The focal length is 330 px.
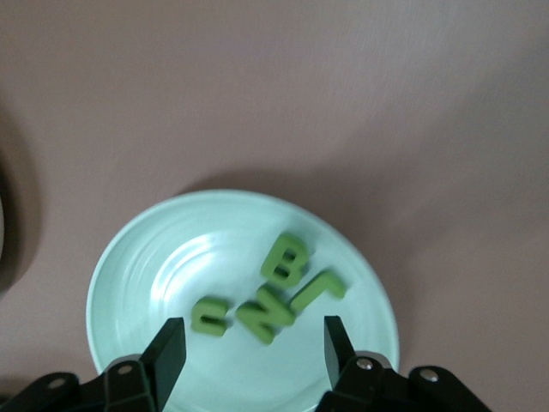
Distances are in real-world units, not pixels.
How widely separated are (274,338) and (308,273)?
5.9 cm

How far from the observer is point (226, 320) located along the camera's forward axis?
244 millimetres

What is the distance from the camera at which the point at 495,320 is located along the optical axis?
21.7 cm

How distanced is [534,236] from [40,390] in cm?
25.4

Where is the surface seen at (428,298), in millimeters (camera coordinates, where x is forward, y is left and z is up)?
(219, -101, -60)

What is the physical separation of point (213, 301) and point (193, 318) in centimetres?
1.8

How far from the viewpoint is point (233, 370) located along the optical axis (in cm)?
25.1

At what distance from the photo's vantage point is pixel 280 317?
0.228m

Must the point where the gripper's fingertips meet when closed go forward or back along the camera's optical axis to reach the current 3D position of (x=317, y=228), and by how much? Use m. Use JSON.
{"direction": "forward", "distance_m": 0.044}

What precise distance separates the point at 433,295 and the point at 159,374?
0.176 metres

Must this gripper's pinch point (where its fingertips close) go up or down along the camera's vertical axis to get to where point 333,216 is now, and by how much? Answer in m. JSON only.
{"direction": "up", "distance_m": 0.054}

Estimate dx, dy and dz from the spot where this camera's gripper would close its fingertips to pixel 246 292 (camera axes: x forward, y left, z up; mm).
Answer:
(73, 11, -1)

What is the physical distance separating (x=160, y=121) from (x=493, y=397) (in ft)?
0.976

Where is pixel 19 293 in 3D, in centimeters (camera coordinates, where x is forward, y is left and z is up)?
(26.6, 20.9, -7.0)

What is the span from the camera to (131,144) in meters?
0.226

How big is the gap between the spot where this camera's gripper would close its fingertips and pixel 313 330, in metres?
0.087

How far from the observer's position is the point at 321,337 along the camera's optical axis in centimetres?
23.6

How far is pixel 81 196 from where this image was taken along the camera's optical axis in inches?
9.44

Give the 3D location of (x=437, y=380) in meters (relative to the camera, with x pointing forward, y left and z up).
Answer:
(0.099, -0.048, -0.052)

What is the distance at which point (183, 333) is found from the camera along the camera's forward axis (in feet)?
0.486

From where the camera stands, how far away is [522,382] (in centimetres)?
22.5

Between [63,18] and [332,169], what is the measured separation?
0.656ft
